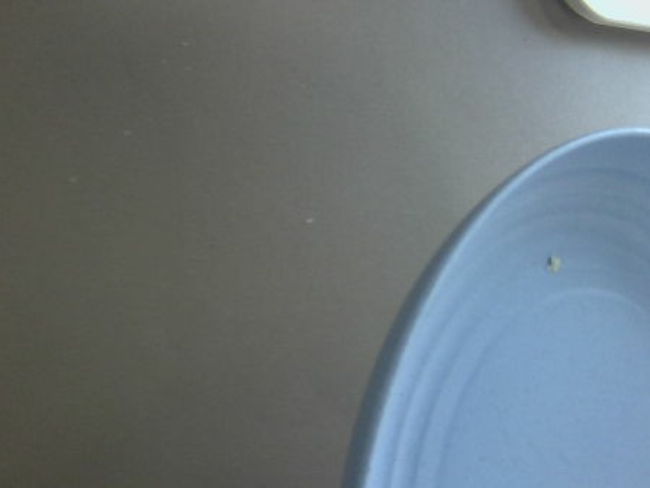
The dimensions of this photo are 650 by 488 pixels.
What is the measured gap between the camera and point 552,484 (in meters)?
0.20

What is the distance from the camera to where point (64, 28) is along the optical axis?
232mm

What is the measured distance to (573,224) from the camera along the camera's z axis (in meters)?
0.20

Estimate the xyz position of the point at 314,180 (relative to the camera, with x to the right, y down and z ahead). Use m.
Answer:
(-0.005, -0.026, 0.281)

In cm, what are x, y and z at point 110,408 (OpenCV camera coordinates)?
(-7.4, 5.7, 23.3)

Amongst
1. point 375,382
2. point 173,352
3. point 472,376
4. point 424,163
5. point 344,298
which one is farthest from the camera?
point 424,163

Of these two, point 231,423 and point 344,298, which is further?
point 344,298

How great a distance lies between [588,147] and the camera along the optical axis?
19.0 cm

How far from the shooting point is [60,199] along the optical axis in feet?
0.75

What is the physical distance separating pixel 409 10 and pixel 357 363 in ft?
0.54

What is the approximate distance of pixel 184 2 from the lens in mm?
256

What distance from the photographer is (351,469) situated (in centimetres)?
15.7

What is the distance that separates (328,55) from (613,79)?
0.610ft

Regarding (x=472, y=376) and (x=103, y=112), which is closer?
(x=472, y=376)

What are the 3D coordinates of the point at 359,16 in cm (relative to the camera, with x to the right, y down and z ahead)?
(1.5, -10.1, 29.8)

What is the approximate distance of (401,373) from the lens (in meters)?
0.17

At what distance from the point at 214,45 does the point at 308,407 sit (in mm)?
148

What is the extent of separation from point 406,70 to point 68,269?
174 millimetres

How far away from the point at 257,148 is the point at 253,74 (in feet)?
0.10

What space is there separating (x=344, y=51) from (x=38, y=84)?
0.426 ft

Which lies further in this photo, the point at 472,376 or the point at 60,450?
the point at 60,450

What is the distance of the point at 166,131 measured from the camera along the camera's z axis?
249 mm

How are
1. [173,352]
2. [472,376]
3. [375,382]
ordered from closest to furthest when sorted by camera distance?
[375,382]
[472,376]
[173,352]
